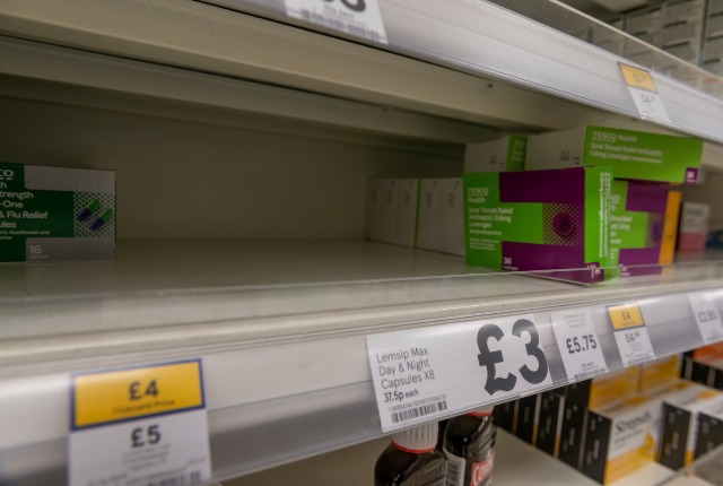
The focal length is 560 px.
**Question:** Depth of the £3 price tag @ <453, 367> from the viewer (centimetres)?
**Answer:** 30.0

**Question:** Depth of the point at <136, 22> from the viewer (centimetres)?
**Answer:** 29.5

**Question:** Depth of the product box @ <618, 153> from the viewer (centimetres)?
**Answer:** 47.3

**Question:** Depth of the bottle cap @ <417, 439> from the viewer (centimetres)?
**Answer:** 36.5

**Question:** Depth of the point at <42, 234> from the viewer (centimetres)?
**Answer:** 38.6

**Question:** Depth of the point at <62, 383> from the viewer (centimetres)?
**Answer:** 22.2

